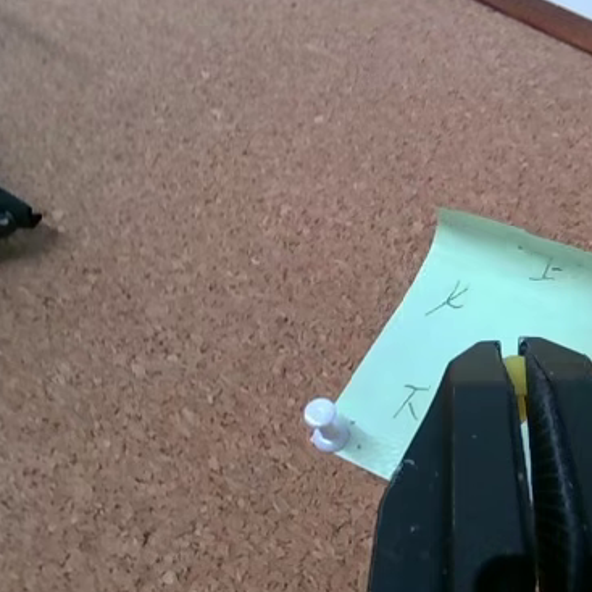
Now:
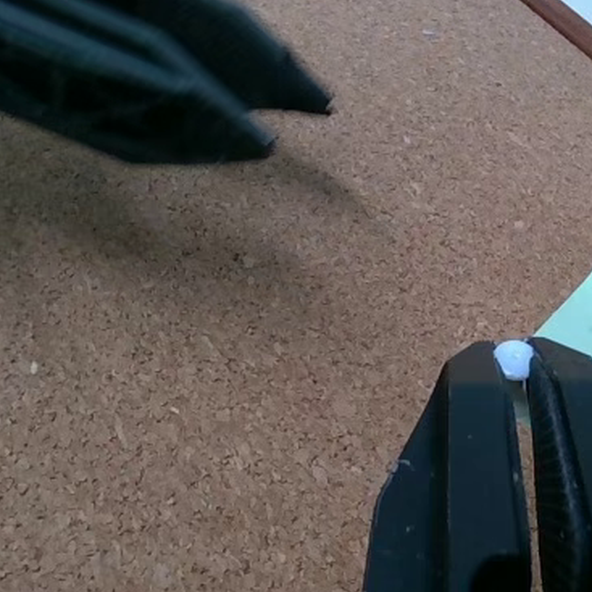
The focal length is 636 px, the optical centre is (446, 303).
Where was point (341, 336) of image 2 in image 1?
[150, 254]
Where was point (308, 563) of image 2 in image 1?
[133, 444]
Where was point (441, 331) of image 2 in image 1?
[246, 226]
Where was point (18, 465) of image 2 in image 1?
out of view
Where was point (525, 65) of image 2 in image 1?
out of view
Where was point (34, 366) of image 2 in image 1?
out of view
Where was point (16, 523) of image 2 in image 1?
out of view
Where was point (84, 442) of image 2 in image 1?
out of view
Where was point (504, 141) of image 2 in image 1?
[301, 52]
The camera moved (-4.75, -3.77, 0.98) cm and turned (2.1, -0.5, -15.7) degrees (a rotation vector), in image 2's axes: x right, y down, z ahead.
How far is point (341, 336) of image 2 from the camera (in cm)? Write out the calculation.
Match in image 1: (150, 254)
Lens distortion: small
Without the rotation = (150, 254) rotated by (-2.1, 0.5, 15.7) degrees = (179, 200)
Parallax in x = 179 - 341 = -162 px
Pixels from centre = 179 - 446 = -267 px
Depth = (focal length * move right - pixels from centre * move ahead) / parallax = (636 * (-4.75) - (-267) * 0.98) / (-162) = (-3021 - (-261.66)) / (-162) = -2759.34 / (-162) = 17.0 cm
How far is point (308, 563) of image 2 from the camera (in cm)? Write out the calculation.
Match in image 1: (133, 444)
Lens distortion: small
Without the rotation = (133, 444) rotated by (-2.1, 0.5, 15.7) degrees = (108, 378)
Parallax in x = 108 - 308 = -200 px
Pixels from centre = 108 - 446 = -338 px
Depth = (focal length * move right - pixels from centre * move ahead) / parallax = (636 * (-4.75) - (-338) * 0.98) / (-200) = (-3021 - (-331.24)) / (-200) = -2689.76 / (-200) = 13.4 cm
